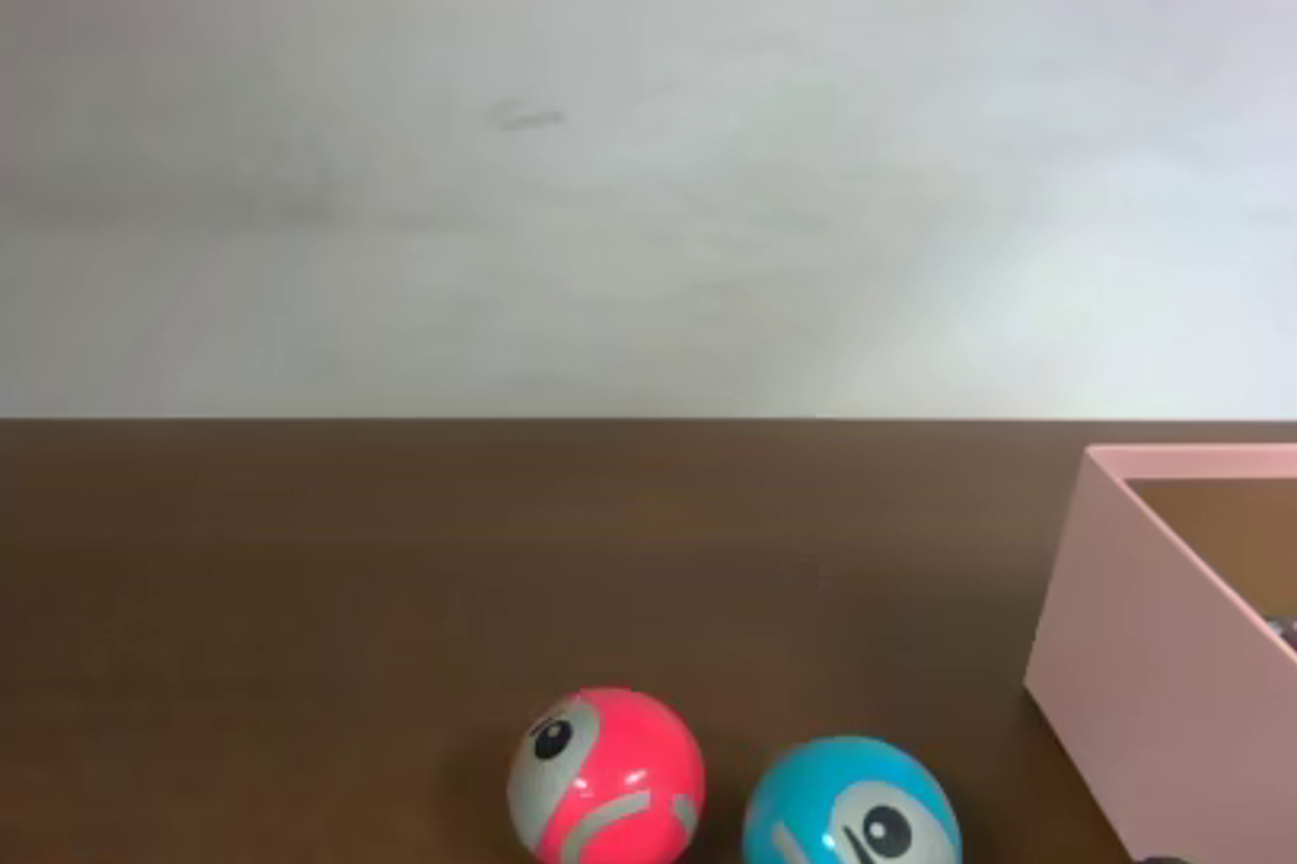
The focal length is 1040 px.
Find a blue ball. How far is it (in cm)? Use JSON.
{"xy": [855, 840], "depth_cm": 26.7}
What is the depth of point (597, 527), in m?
0.510
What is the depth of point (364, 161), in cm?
55.1
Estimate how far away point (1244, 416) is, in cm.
64.3
